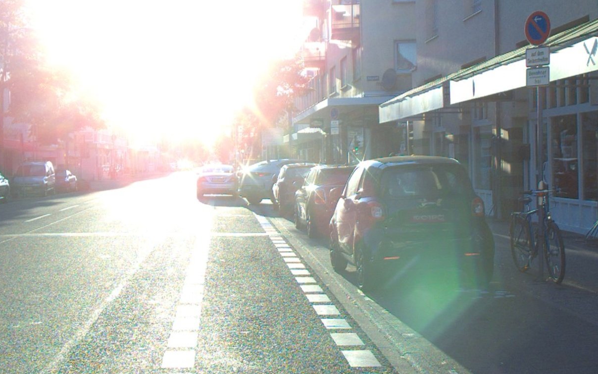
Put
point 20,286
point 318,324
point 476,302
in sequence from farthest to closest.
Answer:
point 20,286 → point 476,302 → point 318,324

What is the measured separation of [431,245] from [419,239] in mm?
158

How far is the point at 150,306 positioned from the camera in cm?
871

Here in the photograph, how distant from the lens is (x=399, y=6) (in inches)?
1386

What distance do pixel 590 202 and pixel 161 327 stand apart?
31.7 ft

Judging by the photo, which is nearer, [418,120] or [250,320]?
[250,320]

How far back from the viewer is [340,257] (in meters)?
11.3

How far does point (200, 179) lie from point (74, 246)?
1957 cm

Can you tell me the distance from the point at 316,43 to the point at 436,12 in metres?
23.5

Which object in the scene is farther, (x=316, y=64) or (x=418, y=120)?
(x=316, y=64)

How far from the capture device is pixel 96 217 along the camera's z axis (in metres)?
22.1

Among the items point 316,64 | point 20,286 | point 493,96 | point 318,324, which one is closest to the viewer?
point 318,324

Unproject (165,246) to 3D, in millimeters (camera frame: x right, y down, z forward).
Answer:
(-2457, 1039, 14721)

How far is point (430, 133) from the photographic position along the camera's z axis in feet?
83.6

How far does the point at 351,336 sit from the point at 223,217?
15515 millimetres

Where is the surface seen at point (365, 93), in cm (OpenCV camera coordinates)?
(298, -396, 3563)

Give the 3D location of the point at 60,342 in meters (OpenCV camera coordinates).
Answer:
(-2.09, 1.29, 7.06)

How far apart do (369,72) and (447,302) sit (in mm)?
27502

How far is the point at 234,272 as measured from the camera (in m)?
11.5

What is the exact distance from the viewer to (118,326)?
7.74 meters

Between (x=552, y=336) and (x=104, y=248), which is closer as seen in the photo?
(x=552, y=336)

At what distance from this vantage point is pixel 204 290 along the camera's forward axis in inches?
383

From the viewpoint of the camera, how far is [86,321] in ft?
25.8
